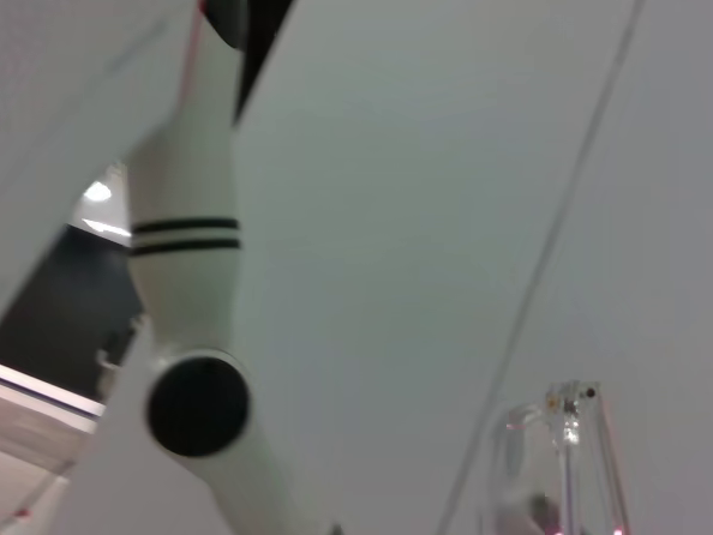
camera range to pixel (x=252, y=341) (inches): 28.9
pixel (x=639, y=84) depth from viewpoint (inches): 31.7
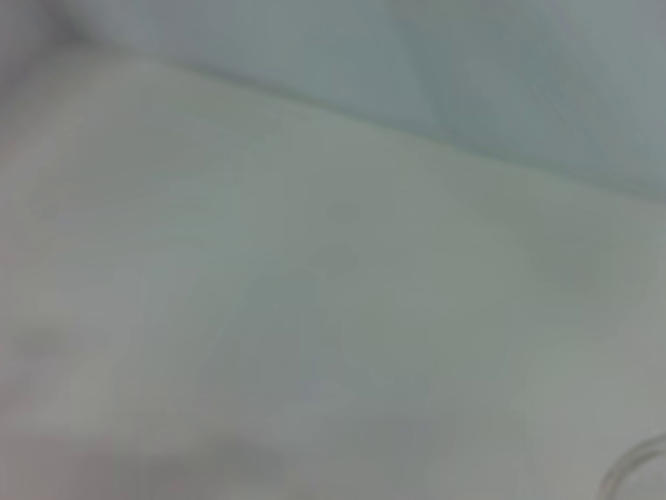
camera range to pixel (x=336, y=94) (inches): 24.5
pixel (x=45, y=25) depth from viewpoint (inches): 32.6
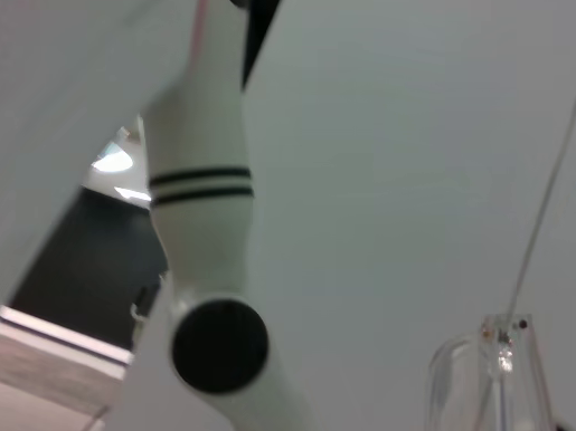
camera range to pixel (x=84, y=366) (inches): 134.3
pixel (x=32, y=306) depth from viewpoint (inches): 148.8
